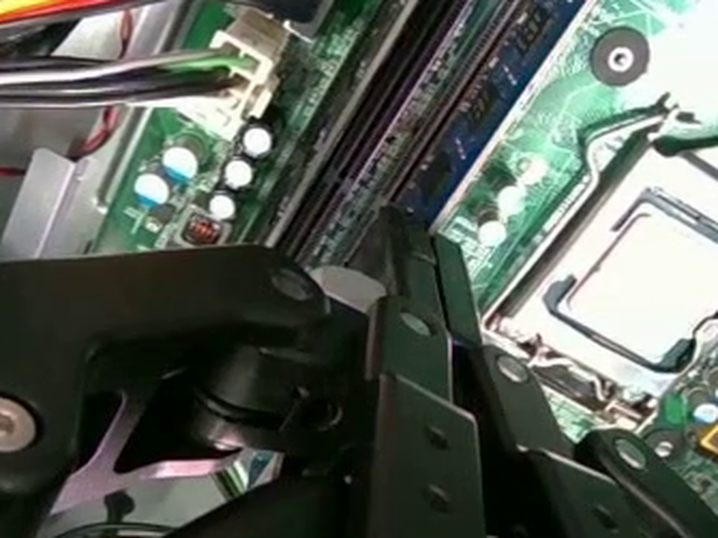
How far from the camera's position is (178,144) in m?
0.188

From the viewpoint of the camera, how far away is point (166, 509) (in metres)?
0.269

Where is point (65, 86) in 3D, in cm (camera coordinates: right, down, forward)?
(-4.8, -3.0, 13.9)

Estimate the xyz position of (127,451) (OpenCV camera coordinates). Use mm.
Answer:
(-31, 24, 111)

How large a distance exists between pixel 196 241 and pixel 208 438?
0.305 feet

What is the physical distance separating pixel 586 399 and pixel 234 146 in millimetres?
108

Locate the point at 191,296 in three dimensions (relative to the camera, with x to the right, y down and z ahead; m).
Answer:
(-0.021, 0.004, 0.105)

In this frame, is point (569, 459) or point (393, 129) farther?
point (393, 129)

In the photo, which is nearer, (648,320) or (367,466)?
(367,466)

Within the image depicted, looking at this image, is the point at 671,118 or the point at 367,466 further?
the point at 671,118

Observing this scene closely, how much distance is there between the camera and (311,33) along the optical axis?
17.3 centimetres

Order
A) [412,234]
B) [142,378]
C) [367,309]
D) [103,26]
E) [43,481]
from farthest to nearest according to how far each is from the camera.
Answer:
[103,26], [412,234], [367,309], [142,378], [43,481]

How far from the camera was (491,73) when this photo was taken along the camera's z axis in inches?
7.09

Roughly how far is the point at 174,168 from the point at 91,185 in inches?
1.25

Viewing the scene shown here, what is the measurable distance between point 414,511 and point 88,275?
47 millimetres

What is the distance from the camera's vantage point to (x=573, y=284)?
0.199m

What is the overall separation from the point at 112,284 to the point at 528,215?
0.393ft

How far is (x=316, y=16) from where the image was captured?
6.12 inches

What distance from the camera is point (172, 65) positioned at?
0.150 m

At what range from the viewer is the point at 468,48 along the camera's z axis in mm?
177

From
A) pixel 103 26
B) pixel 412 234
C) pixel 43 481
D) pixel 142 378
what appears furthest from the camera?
pixel 103 26

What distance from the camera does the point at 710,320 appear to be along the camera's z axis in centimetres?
20.1

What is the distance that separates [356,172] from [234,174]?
2.7cm
